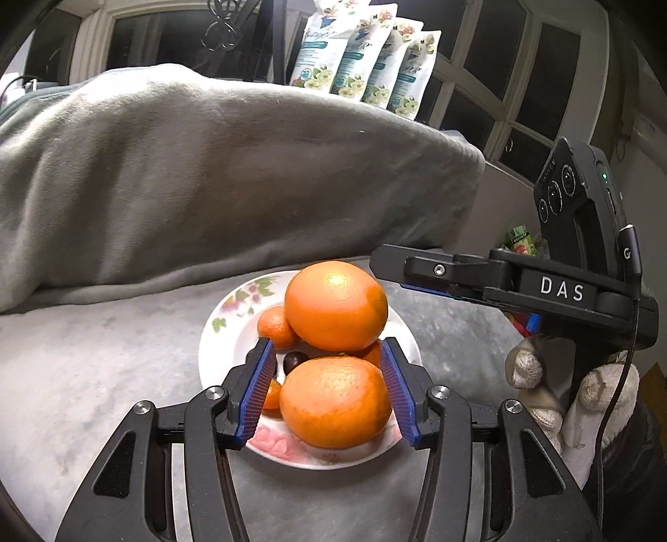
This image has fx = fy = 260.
depth separation pixel column 186, row 81 to pixel column 309, row 141:
7.9 cm
depth separation pixel column 317, row 330 to pixel column 330, row 166:
8.1 cm
depth to pixel column 308, row 474:
13.9 cm
spatial distance pixel column 330, row 166 to pixel column 261, row 195:
7.5 cm
farther of pixel column 261, row 195 and pixel column 498, row 101:
Pixel column 498, row 101
range pixel column 186, row 81 to pixel column 317, row 330:
21.4 cm
direct distance pixel column 308, row 474–pixel column 498, row 101:
201.7 cm
